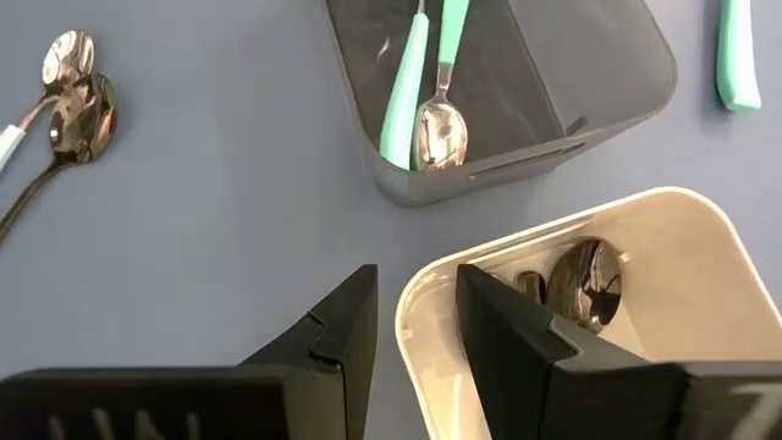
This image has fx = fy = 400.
Prompt: To pass between the teal handle seen at <737, 81> and the dark utensil handle seen at <58, 165> without going around either, which side of the dark utensil handle seen at <58, 165> should the fingers skim past, right or left?
Response: right

Prompt: Seen by the camera, which item is not farther left, the dark utensil handle seen at <58, 165> or the teal handle seen at <737, 81>?
Response: the teal handle

